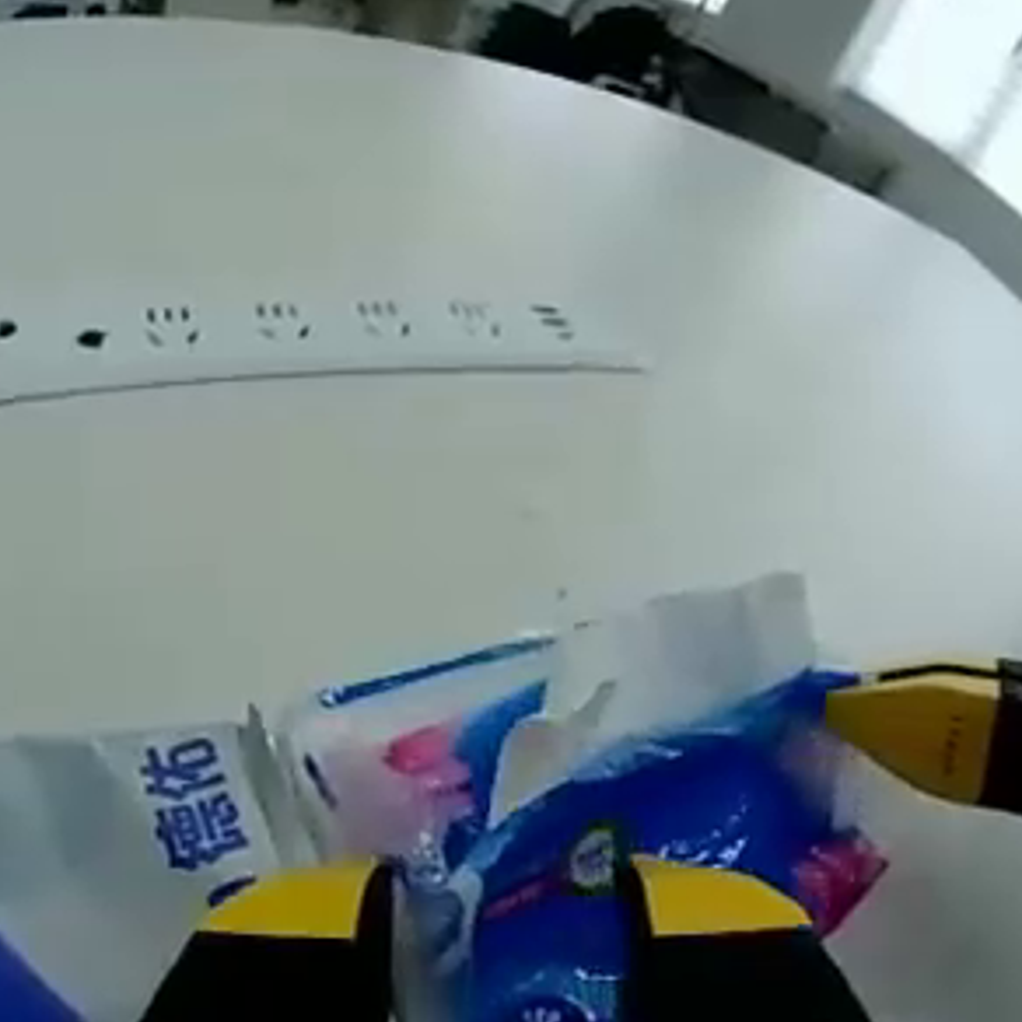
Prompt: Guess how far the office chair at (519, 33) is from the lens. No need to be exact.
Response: 202 centimetres

